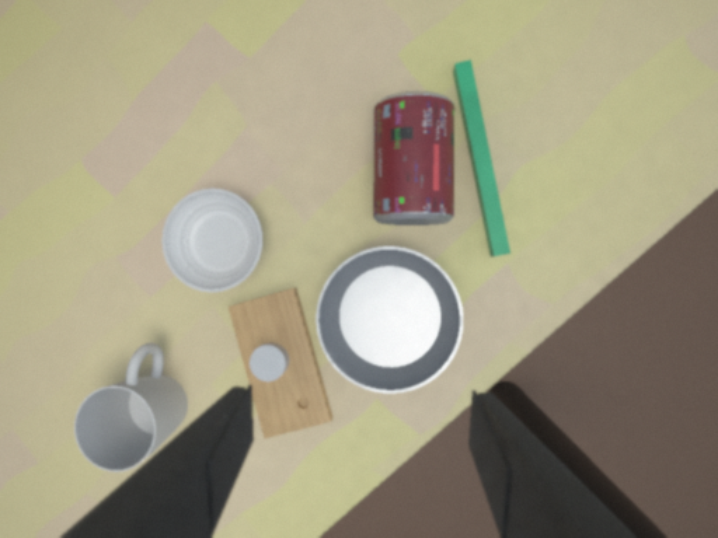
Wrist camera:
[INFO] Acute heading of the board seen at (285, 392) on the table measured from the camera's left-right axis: 74 deg
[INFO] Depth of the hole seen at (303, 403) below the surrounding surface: 0.6 centimeters
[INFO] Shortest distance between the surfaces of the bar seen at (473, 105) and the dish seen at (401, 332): 4.9 centimeters
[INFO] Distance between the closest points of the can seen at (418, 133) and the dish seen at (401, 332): 2.3 centimeters
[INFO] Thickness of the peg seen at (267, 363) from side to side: 3.5 centimeters
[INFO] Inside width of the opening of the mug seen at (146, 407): 7.3 centimeters
